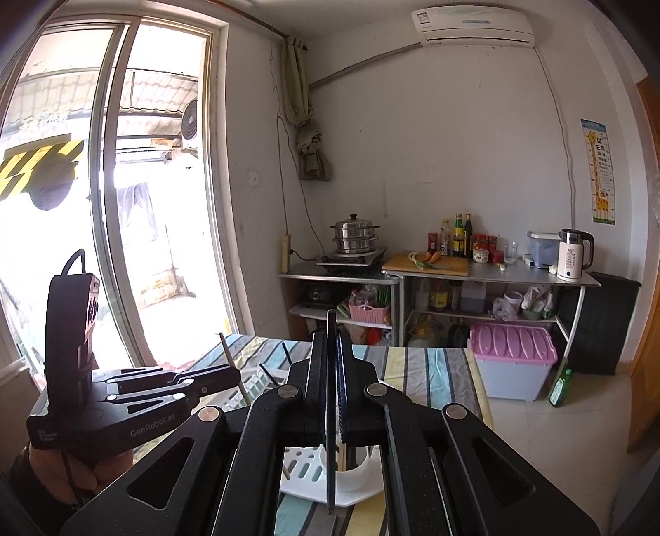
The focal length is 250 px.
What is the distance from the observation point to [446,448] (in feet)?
0.188

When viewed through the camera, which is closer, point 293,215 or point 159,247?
point 293,215

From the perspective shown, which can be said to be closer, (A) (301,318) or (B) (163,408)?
(B) (163,408)

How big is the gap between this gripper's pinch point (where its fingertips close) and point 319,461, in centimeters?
32.9

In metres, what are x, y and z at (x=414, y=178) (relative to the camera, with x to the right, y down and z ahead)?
(0.552, -0.628, 1.470)

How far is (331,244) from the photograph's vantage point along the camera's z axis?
1.877 m

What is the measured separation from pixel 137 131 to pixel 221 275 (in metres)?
2.278

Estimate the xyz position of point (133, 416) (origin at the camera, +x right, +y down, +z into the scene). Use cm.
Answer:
(-9.8, 7.0, 8.5)

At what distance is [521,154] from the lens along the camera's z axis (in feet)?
3.508

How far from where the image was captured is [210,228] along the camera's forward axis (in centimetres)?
128.3

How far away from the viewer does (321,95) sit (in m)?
1.558

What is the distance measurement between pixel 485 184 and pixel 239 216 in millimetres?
1443

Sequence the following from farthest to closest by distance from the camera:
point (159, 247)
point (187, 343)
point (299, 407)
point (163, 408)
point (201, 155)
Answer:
point (159, 247)
point (187, 343)
point (201, 155)
point (163, 408)
point (299, 407)

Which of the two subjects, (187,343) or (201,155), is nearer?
(201,155)

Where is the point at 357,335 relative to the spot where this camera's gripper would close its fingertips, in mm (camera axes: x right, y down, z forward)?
(196, 362, 1551)

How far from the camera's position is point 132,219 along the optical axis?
79.78 inches

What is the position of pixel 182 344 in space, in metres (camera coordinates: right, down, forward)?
(-1.428, 0.670, 2.146)

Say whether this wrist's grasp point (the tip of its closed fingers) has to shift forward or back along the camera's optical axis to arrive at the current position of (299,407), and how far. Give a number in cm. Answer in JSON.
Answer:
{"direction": "back", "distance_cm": 5.4}

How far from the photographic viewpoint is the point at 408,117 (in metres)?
1.361

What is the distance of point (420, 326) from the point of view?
1492 mm

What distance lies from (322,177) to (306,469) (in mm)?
1712

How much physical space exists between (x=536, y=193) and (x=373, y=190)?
3.589ft

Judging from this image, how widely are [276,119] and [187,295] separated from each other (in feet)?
9.996

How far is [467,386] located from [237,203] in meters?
1.285

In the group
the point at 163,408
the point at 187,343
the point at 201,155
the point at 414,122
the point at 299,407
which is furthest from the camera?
the point at 187,343

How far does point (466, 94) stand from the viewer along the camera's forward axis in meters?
1.122

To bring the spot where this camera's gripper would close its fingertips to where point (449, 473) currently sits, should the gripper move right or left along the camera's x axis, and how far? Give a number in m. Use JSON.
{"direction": "right", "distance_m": 0.033}
